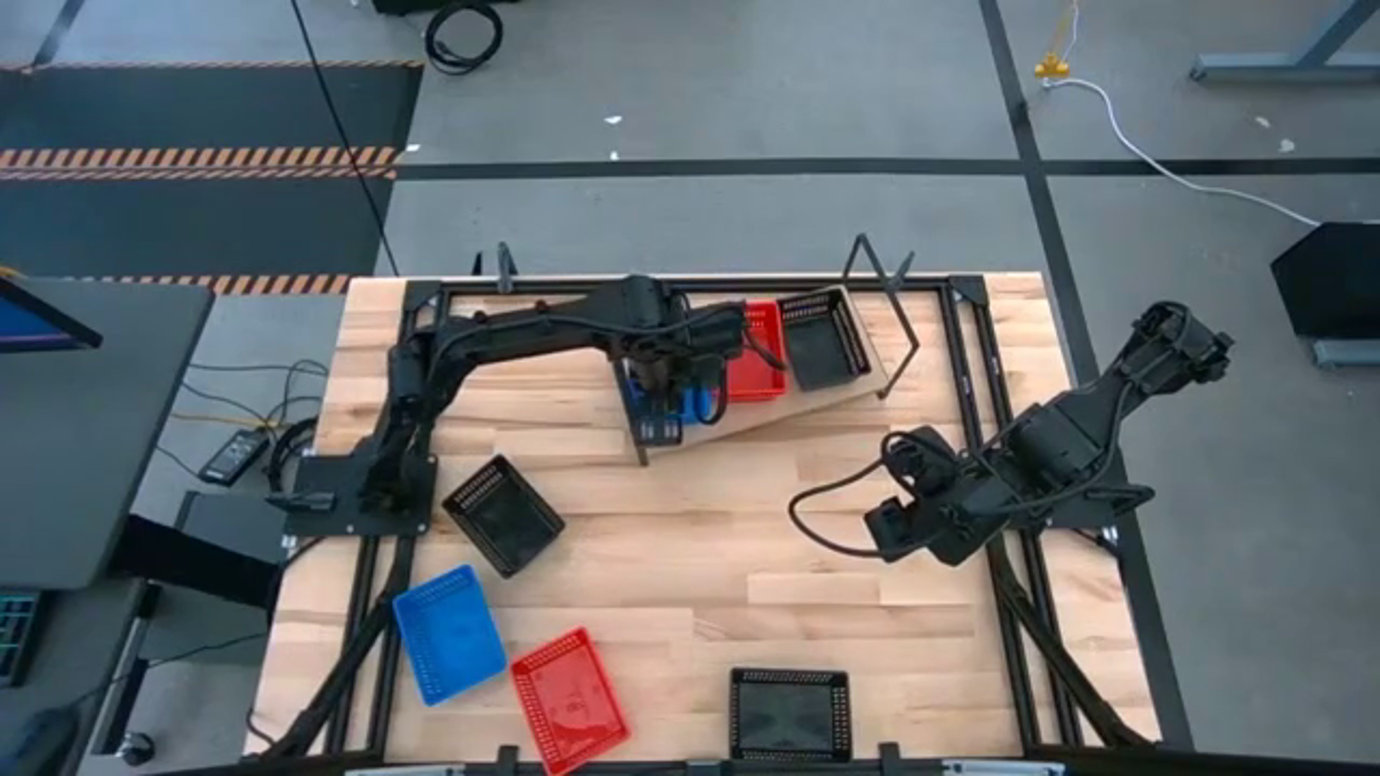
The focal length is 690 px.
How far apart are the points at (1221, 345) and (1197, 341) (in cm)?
8.9
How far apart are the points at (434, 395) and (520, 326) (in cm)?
11.5
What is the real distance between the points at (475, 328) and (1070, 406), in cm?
55.8
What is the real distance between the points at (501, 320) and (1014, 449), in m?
0.499
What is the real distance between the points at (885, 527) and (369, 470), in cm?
63.6
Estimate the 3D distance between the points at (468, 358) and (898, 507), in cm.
45.7
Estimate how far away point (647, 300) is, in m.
0.690
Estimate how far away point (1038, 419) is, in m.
0.593
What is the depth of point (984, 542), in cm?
59.3
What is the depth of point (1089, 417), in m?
0.598
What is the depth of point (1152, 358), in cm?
63.1
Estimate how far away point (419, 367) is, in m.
0.721
